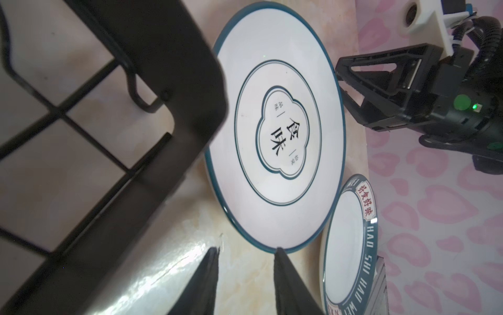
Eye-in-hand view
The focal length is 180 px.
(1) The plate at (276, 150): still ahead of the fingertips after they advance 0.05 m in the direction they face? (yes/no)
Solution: Yes
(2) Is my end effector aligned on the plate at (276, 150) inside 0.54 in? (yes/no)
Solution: No
